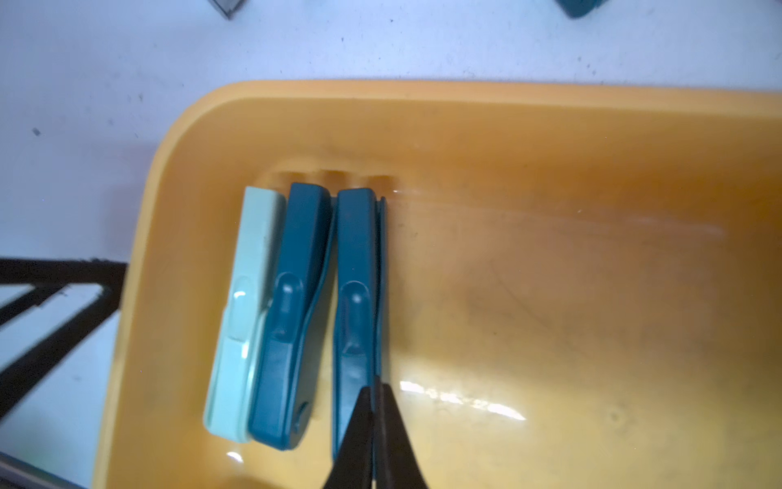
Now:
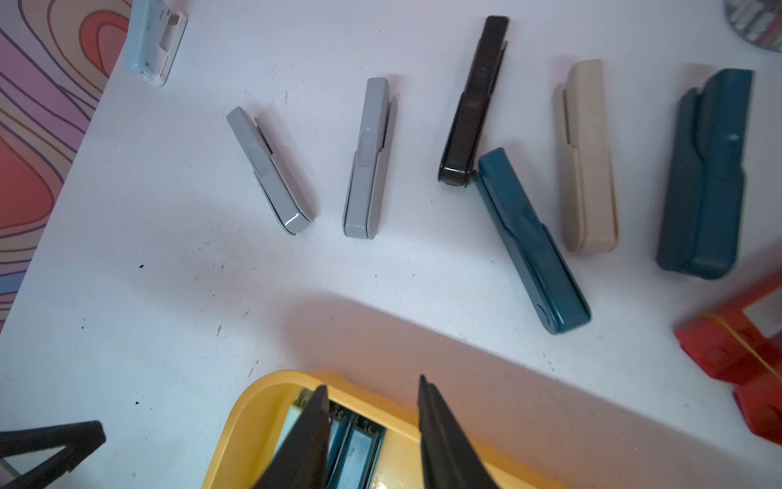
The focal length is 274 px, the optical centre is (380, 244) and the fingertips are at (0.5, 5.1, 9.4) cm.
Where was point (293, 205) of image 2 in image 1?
out of view
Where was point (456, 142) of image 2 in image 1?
out of view
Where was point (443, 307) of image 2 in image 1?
[439, 46]
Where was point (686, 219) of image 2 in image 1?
out of view
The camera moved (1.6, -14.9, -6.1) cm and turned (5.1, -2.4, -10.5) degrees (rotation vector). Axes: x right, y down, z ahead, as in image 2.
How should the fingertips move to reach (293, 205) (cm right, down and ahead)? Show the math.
Same point in image 1: out of view, so can't triangulate
Depth by eye ≈ 26.5 cm
Right of the camera ≈ -8.4 cm
Down from the camera ≈ -3.5 cm
Offset = (right, down, depth) − fingertips = (-8.4, -3.5, 26.5) − (0.5, 5.1, 9.4) = (-8.9, -8.6, 17.1) cm
Between the fingers? no
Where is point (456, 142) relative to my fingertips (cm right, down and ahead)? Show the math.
Same point in image 1: out of view, so can't triangulate
Depth by eye ≈ 24.0 cm
Right of the camera ≈ 6.7 cm
Down from the camera ≈ -8.3 cm
Offset = (right, down, depth) − fingertips = (6.7, -8.3, 24.0) − (0.5, 5.1, 9.4) = (6.2, -13.4, 14.6) cm
Between the fingers? no
